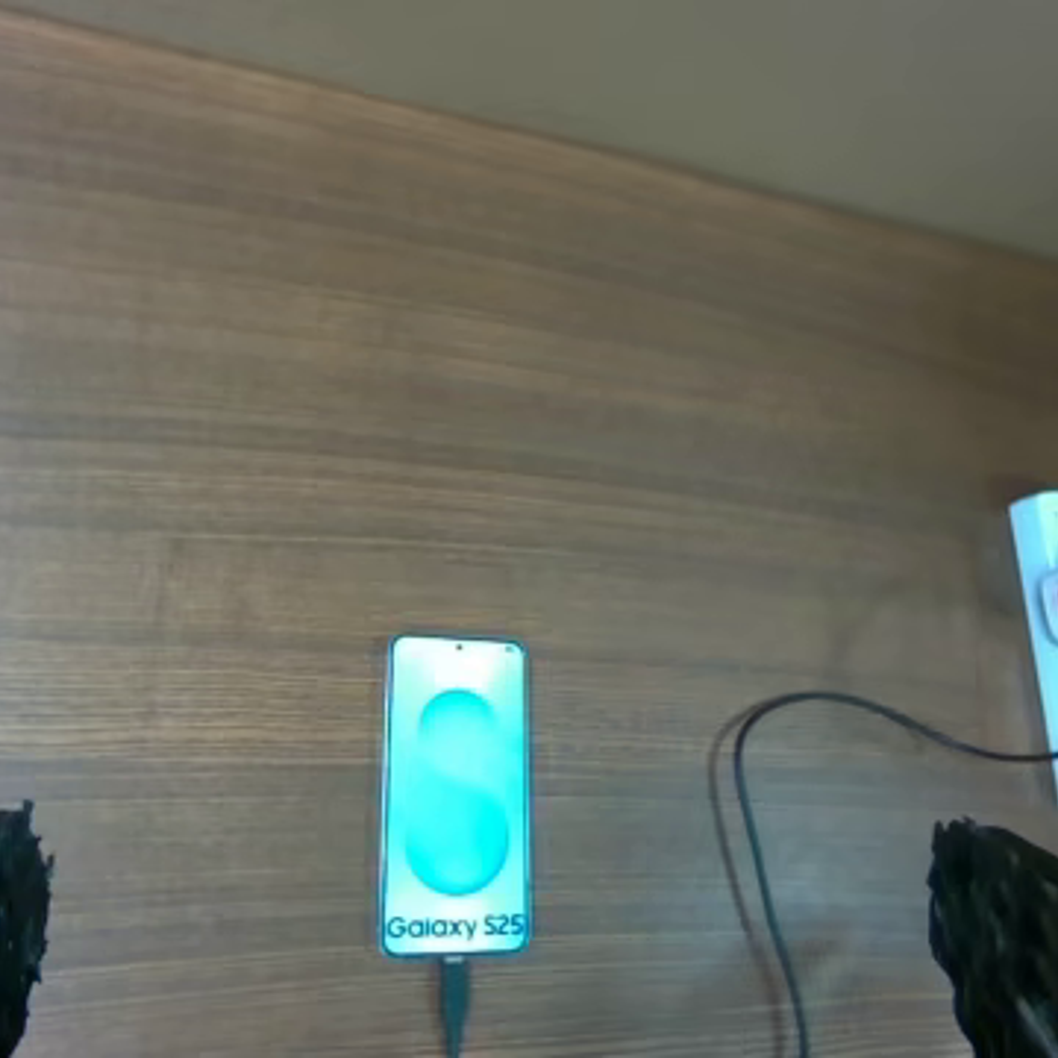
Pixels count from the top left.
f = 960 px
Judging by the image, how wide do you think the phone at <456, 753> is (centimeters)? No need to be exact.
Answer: I'd put it at 7 cm.
